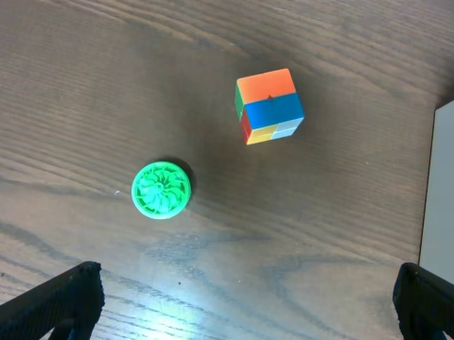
### If the picture were mirrored horizontally, on which side of the green round toy located at 161,190 would the multicoloured cube located at 268,104 show up, left or right?
left

### From the camera's angle, does the multicoloured cube located at 268,104 head right if it's pushed away from the green round toy located at 161,190?
yes

